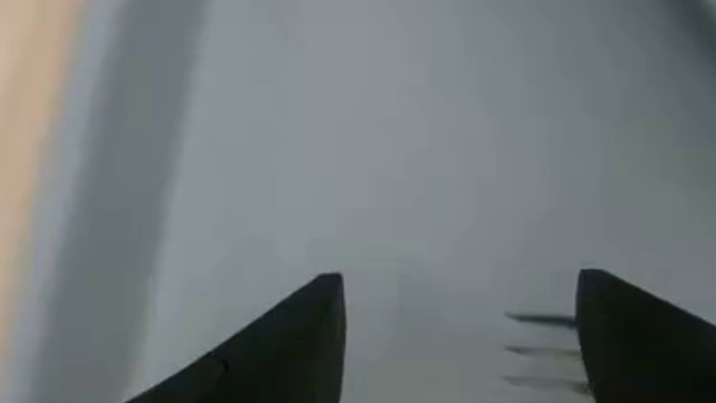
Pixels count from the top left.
i need the depth for point (329, 331)
No need to be exact. Use a full sentence.
Answer:
The distance between the lens and point (329, 331) is 89mm.
Estimate depth: point (205, 350). No need to be exact. Use a full sentence.
Answer:
The camera is separated from point (205, 350) by 153mm.
Is point (37, 20) less than 100mm from the camera? Yes or no?
Answer:
No
Quick one: depth of point (20, 88)? No need to be exact. Use a full sentence.
Answer:
Along the camera's viewing axis, point (20, 88) is 168mm out.
In three-dimensional space, how far apart are point (629, 83) and point (20, 88)? No need to be exact. Use a full sentence.
Answer:
The segment joining point (629, 83) and point (20, 88) has a length of 157mm.
How far is point (453, 107) from me, looking through this camera? No need to be exact. Use a full sentence.
Answer:
The distance between the lens and point (453, 107) is 153mm.
how far away is point (417, 75) from the camera in this shot
No need to be exact. Use a full sentence.
Answer:
In this image, the depth of point (417, 75) is roughly 155mm.
How far is point (329, 331) away from point (417, 75)? No need to be exact. Use a full sentence.
Answer:
The distance of point (329, 331) from point (417, 75) is about 86mm.
